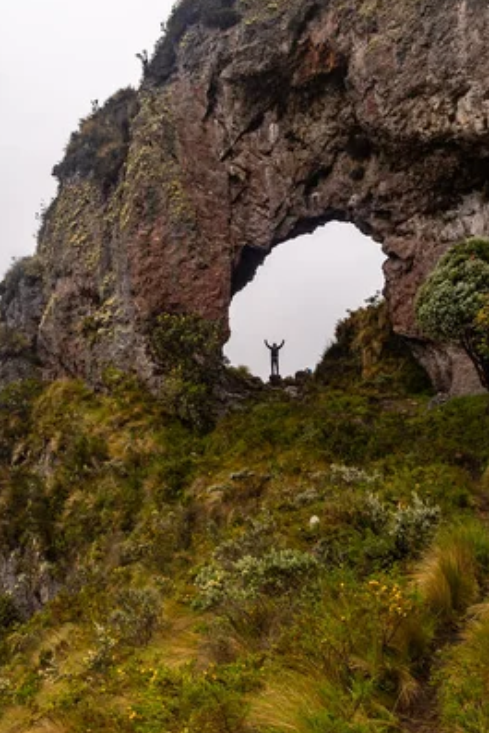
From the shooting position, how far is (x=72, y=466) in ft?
74.3

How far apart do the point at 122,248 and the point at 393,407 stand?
48.0ft

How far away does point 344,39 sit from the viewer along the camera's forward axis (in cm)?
2407

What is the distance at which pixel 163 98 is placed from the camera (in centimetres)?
2857

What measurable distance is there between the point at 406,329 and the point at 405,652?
20.6m

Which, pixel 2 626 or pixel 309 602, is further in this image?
pixel 2 626

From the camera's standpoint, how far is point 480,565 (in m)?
6.33

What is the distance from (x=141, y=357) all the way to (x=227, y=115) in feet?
40.6

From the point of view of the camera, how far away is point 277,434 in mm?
18224

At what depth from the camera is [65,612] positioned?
12.9 m

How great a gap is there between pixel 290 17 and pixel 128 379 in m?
17.7

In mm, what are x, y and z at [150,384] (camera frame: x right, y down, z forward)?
(-4026, 799, 24352)

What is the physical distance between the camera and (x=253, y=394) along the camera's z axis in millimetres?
25082

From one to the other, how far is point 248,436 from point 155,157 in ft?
51.2

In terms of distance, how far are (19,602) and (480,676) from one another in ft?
71.9

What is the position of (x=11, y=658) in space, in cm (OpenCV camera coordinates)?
(-517, 650, 1267)

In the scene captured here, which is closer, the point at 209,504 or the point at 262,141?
the point at 209,504

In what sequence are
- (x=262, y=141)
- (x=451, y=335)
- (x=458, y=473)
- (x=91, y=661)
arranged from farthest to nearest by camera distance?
(x=262, y=141), (x=451, y=335), (x=458, y=473), (x=91, y=661)

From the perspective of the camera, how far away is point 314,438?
16.9m

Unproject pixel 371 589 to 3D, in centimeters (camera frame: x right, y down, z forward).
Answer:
(116, 203, 508)

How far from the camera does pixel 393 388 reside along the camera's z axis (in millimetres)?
25063

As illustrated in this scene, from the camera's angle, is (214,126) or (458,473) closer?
(458,473)

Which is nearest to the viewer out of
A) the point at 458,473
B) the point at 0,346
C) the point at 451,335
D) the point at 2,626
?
the point at 458,473
